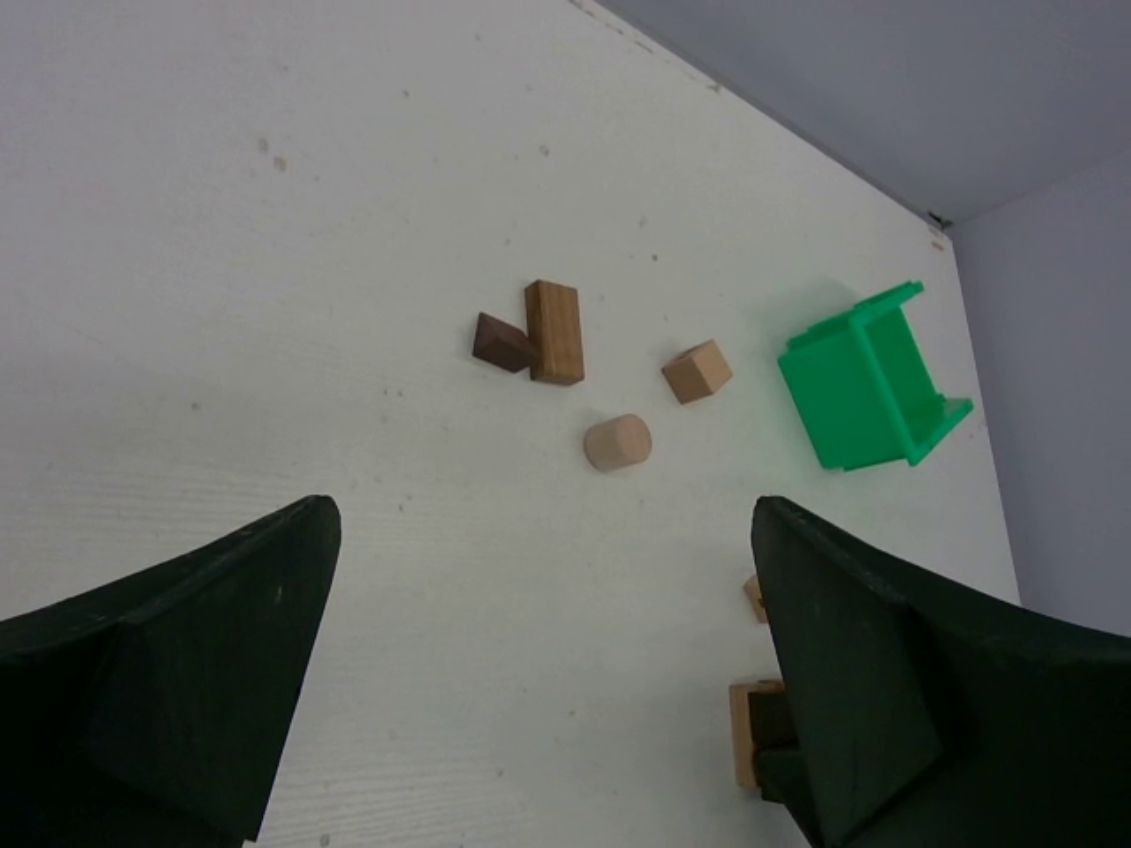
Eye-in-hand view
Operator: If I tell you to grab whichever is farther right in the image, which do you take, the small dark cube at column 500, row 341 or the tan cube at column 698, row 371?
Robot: the tan cube
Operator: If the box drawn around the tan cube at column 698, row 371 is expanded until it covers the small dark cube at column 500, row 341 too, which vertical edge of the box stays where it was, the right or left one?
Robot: right
